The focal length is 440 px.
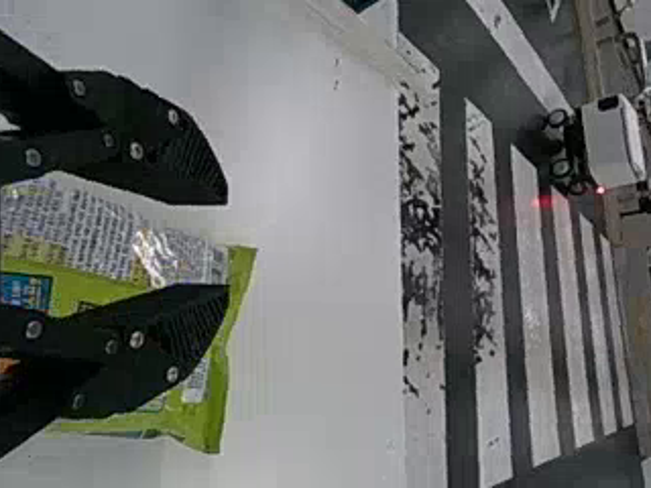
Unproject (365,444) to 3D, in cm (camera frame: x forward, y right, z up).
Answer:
(50.3, 4.6, -23.0)

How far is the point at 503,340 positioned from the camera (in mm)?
2591

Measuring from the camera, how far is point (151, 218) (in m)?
0.37

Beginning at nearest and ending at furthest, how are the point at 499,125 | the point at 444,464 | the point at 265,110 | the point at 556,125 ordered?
the point at 265,110, the point at 444,464, the point at 499,125, the point at 556,125

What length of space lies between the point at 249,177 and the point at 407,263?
1.59 m

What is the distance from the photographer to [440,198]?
7.506 feet

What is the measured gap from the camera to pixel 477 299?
2.42 metres

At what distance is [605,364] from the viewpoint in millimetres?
4347

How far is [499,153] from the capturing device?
9.953 feet

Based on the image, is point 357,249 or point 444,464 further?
point 444,464

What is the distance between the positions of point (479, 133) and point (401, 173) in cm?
109.2

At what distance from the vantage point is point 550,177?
3871mm

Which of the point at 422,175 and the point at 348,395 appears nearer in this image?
the point at 348,395

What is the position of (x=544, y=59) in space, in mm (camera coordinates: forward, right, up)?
(4400, 2291, 1936)

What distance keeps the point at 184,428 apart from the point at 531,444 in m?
2.96

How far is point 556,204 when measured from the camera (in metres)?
3.89

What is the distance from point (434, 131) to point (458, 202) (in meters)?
0.42

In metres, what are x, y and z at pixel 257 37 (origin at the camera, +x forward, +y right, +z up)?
(0.485, -0.073, 0.224)

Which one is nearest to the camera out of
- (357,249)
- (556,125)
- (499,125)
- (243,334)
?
(243,334)

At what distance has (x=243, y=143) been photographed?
44.8 centimetres

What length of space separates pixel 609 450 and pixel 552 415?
1625 mm

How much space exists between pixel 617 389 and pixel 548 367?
230.6 cm

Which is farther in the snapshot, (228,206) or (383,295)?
(383,295)
